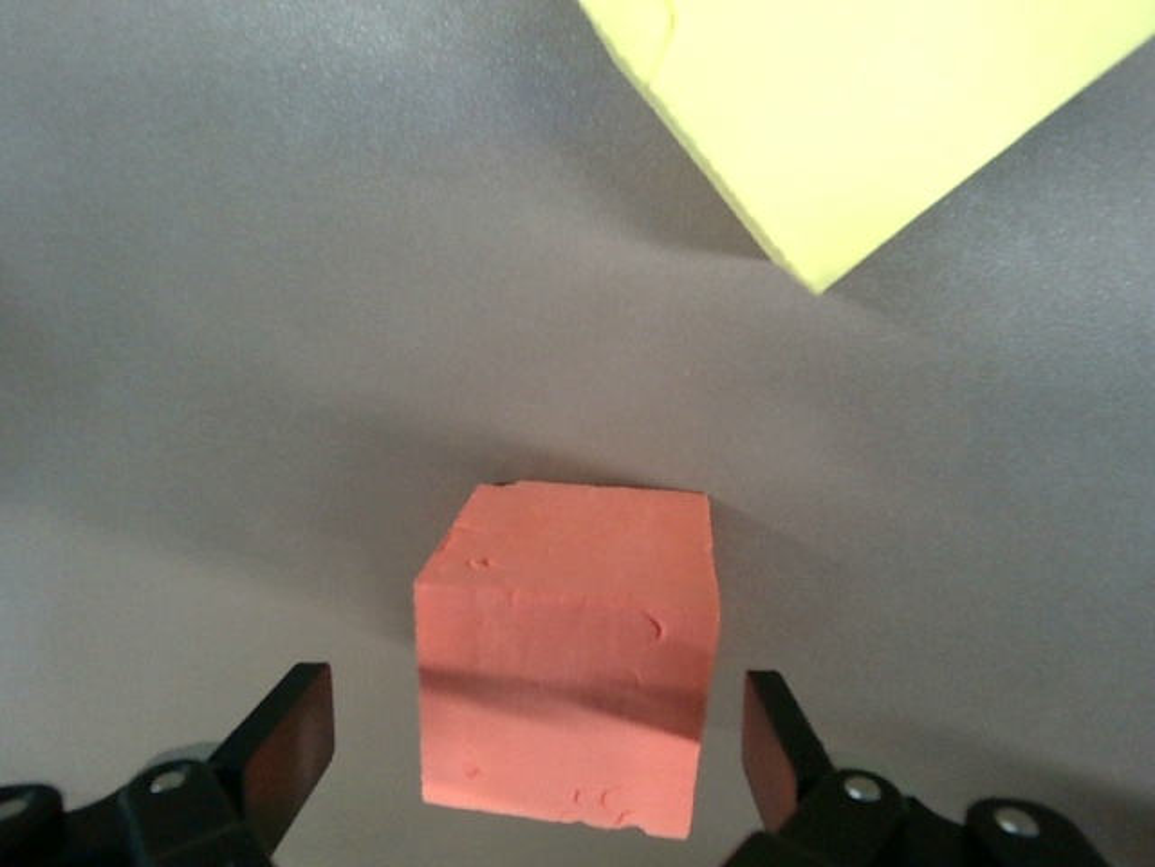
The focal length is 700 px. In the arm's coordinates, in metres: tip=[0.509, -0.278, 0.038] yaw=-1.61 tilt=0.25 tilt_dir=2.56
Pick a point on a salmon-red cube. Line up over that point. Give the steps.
Salmon-red cube: pixel (569, 661)
Spot straight below the gripper: (539, 705)
Gap right in the image ≈ 0.010 m
Gap up in the image ≈ 0.023 m
Image right, in the arm's axes = (cos(yaw), sin(yaw)) = (cos(-1.61), sin(-1.61)) = (-0.039, -0.999)
Image up, in the arm's axes = (-sin(yaw), cos(yaw)) = (0.999, -0.039)
Move = gap right × image right + gap up × image up = 0.010 × (-0.039, -0.999) + 0.023 × (0.999, -0.039) = (0.023, -0.011) m
Target = tip + move = (0.509, -0.278) + (0.023, -0.011) = (0.532, -0.289) m
Distance to move = √(0.023² + (-0.011)²) = 0.025 m
Lined up to begin with (within 0.02 m)? 0.025 ≥ 0.02, so no
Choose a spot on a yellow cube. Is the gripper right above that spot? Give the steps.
Yellow cube: pixel (865, 107)
Spot straight below the gripper: (539, 705)
Gap right in the image ≈ 0.057 m
Gap up in the image ≈ 0.123 m
Image right, in the arm's axes = (cos(yaw), sin(yaw)) = (cos(-1.61), sin(-1.61)) = (-0.039, -0.999)
Image up, in the arm's axes = (-sin(yaw), cos(yaw)) = (0.999, -0.039)
Move = gap right × image right + gap up × image up = 0.057 × (-0.039, -0.999) + 0.123 × (0.999, -0.039) = (0.121, -0.062) m
Target = tip + move = (0.509, -0.278) + (0.121, -0.062) = (0.630, -0.340) m
Distance to move = √(0.121² + (-0.062)²) = 0.136 m
Lined up (within 0.02 m)? 0.136 ≥ 0.02, so no
